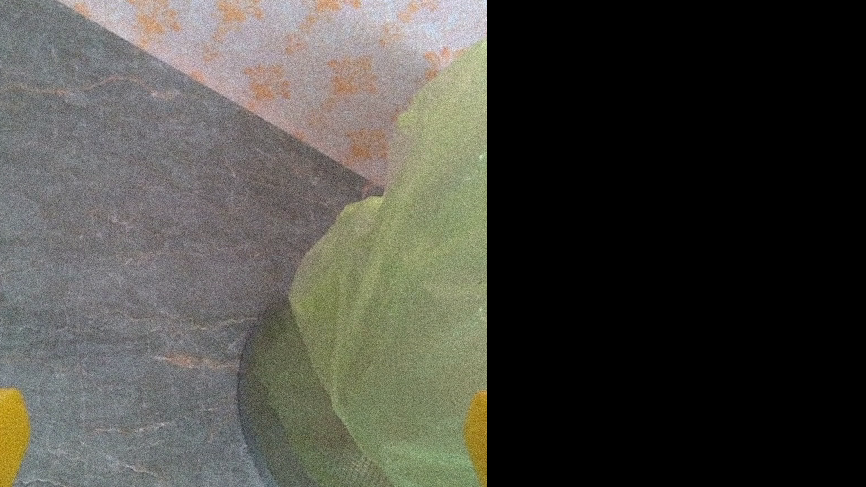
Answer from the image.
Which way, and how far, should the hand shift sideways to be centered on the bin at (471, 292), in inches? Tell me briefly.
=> Should be 2.9 inches to the right.
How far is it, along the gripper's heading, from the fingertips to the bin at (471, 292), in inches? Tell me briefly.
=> Approximately 2.2 inches.
